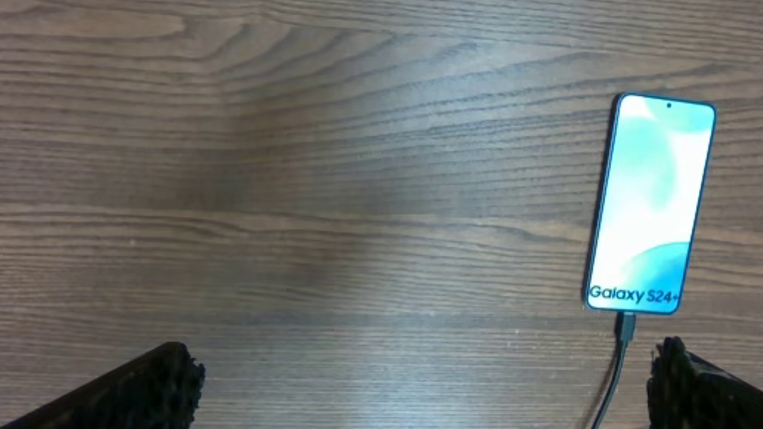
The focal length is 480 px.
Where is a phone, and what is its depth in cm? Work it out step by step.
Location: (663, 126)
Endpoints: (629, 312), (669, 98)
Apparent size = √((669 - 629)² + (312 - 98)²) = 218 px
Actual size ≈ 15.6 cm
Distance from the camera = focal length · actual size / apparent size = 480 · 15.6 / 218 = 34.3 cm
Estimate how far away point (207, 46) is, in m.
0.303
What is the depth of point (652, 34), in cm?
33.5
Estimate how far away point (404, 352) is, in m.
0.349
